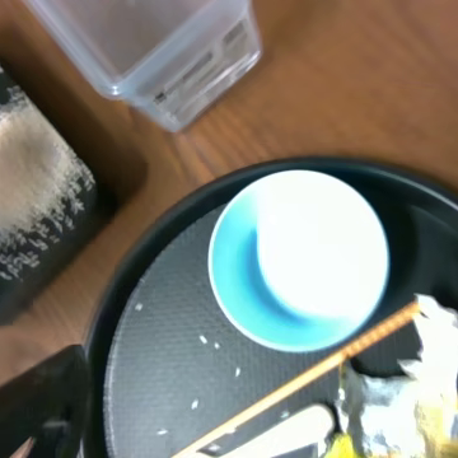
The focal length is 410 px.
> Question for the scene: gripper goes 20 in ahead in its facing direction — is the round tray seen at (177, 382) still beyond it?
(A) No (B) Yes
A
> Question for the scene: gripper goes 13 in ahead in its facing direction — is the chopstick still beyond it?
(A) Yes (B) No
B
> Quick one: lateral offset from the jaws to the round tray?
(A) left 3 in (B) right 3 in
A
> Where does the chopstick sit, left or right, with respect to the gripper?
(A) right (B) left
A
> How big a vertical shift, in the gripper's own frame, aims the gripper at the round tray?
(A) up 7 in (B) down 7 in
B
